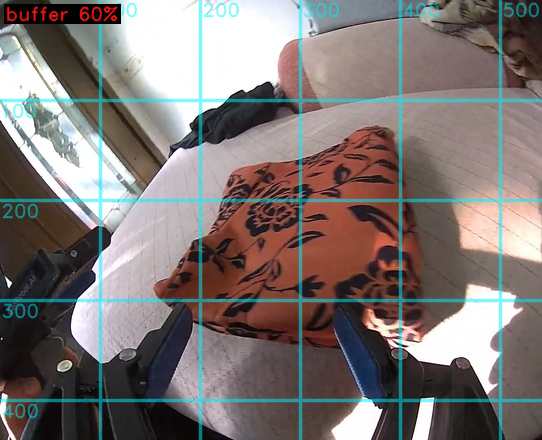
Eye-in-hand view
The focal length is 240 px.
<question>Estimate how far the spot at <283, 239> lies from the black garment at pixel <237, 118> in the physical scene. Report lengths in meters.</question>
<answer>0.530 m</answer>
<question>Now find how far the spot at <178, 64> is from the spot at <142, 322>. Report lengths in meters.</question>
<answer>1.093 m</answer>
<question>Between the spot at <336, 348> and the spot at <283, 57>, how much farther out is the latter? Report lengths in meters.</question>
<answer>0.437 m</answer>
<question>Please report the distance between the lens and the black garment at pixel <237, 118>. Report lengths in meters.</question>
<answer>0.617 m</answer>
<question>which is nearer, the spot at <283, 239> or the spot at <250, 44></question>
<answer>The spot at <283, 239></answer>
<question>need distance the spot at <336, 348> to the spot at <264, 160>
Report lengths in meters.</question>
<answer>0.330 m</answer>
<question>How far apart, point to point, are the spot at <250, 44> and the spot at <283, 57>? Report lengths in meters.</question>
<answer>0.319 m</answer>
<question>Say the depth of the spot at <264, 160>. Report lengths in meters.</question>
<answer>0.406 m</answer>
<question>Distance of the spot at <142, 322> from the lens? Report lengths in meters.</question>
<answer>0.238 m</answer>
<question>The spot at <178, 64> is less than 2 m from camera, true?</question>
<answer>Yes</answer>
